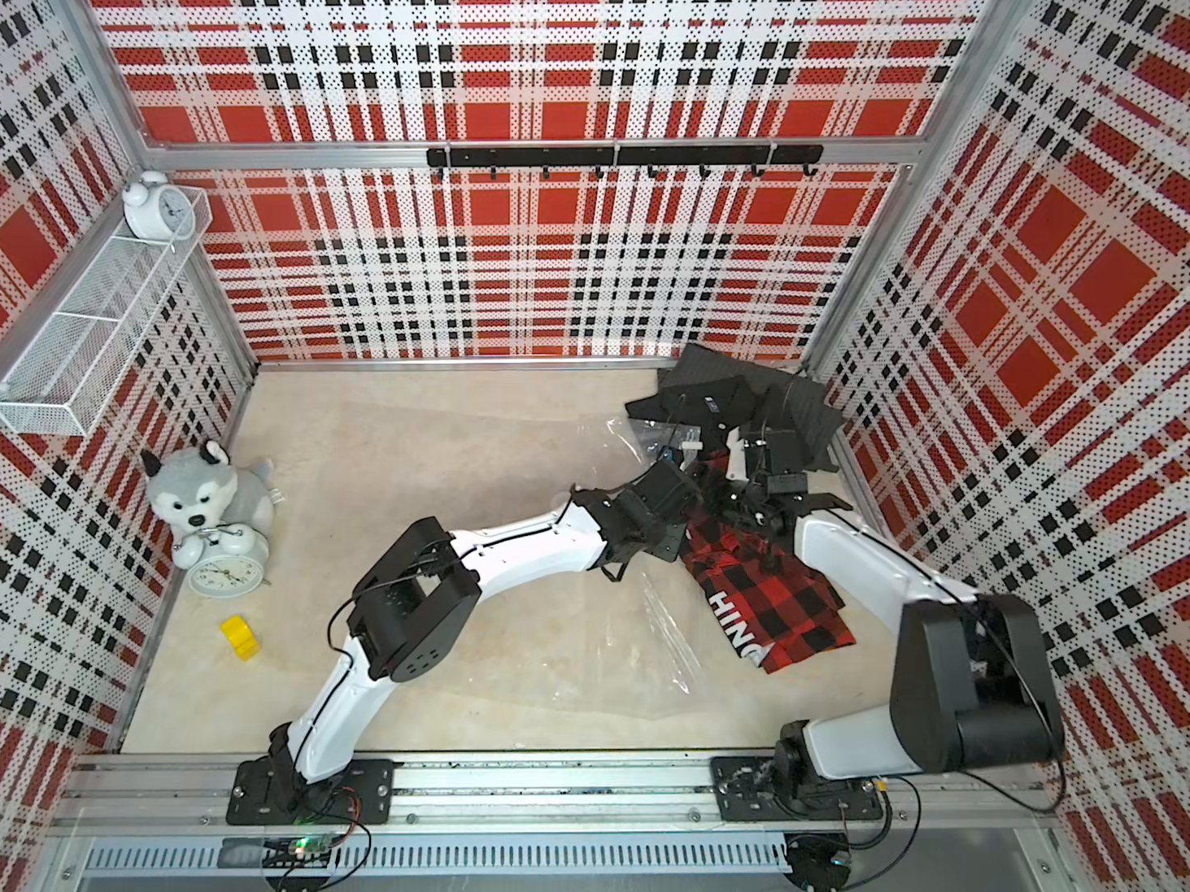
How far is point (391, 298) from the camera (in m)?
1.18
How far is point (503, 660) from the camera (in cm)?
86.0
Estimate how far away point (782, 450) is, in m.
0.72
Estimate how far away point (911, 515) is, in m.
0.99
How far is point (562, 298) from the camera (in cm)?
118.4
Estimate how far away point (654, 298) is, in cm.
119.3
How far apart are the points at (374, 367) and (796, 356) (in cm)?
91.3
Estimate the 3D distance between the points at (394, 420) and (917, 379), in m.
0.90
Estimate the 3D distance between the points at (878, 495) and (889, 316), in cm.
32.0
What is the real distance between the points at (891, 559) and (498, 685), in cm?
52.9
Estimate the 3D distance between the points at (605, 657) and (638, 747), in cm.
12.0
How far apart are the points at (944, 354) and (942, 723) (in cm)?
67.8
